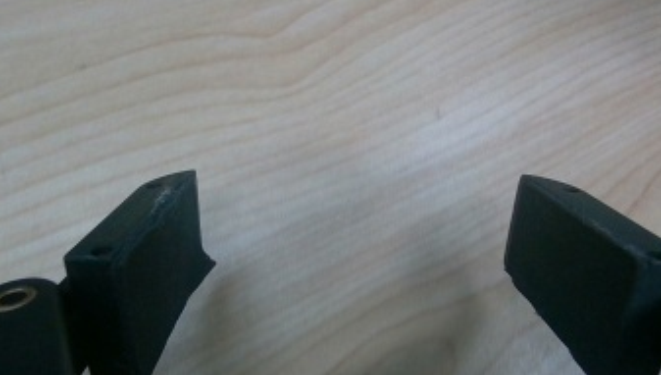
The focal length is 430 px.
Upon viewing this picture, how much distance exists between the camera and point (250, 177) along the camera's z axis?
0.124 m

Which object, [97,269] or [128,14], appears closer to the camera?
[97,269]

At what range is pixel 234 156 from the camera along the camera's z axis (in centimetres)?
12.7

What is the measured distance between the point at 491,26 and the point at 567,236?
108 millimetres

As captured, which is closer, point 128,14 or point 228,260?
point 228,260

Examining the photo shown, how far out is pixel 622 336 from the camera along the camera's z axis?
0.068m

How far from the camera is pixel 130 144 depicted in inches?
5.01

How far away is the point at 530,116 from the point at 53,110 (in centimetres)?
15.4

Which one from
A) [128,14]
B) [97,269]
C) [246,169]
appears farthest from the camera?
[128,14]

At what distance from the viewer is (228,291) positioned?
0.107 m

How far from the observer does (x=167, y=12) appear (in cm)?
15.7

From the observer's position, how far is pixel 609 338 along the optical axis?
0.070 meters

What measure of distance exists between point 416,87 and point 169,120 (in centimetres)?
8.1

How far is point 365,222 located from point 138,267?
0.216 feet

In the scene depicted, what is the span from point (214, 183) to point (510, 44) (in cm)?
11.6

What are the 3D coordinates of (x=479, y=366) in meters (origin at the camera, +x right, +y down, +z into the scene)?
(0.035, 0.042, 0.102)

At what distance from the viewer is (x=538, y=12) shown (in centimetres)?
16.5

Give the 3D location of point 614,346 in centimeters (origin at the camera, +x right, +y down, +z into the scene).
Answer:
(4.5, 2.5, 6.9)

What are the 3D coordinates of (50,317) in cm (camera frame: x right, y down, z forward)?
(-3.8, 1.8, 5.6)

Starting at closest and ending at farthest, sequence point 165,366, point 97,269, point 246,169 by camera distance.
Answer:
point 97,269
point 165,366
point 246,169

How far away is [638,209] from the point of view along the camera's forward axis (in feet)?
0.410

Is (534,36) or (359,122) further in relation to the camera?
(534,36)
